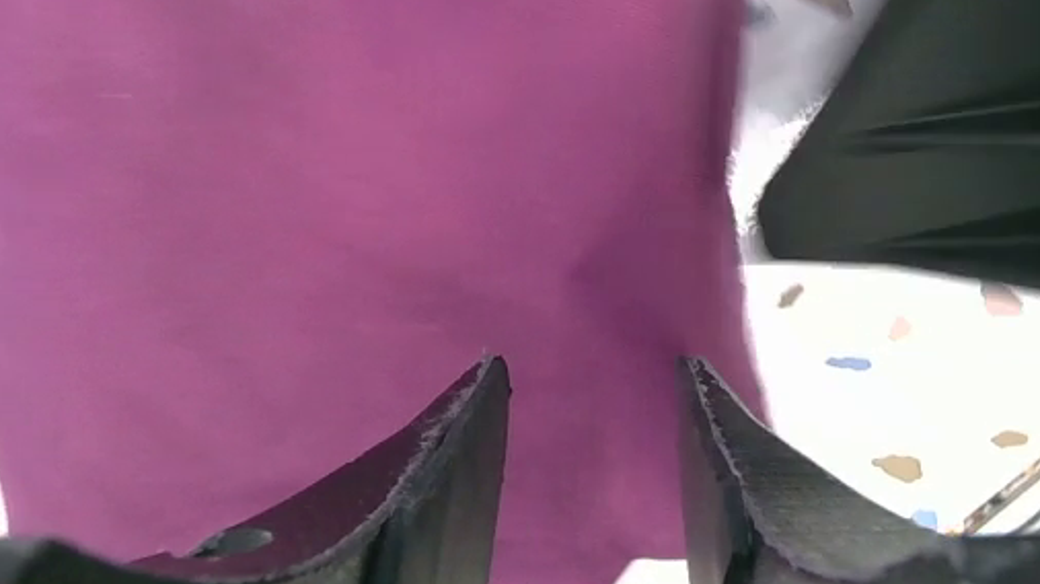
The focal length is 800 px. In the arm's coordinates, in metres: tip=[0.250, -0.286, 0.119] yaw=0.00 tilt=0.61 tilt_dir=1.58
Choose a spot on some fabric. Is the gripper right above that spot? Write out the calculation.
Fabric: at (352, 27)
Going straight down, the gripper lands at: (600, 304)
Error right in the picture ≈ -0.054 m
Error up in the picture ≈ 0.062 m
Picture right, in the arm's axes = (cos(yaw), sin(yaw)) = (cos(0.00), sin(0.00)) = (1.000, 0.000)
Picture up, in the arm's axes = (-sin(yaw), cos(yaw)) = (0.000, 1.000)
Move = error right × picture right + error up × picture up = -0.054 × (1.000, 0.000) + 0.062 × (0.000, 1.000) = (-0.054, 0.062) m
Target = tip + move = (0.250, -0.286) + (-0.054, 0.062) = (0.196, -0.224) m
Length of the move = √((-0.054)² + 0.062²) = 0.082 m
Lined up (within 0.02 m)? 0.082 ≥ 0.02, so no
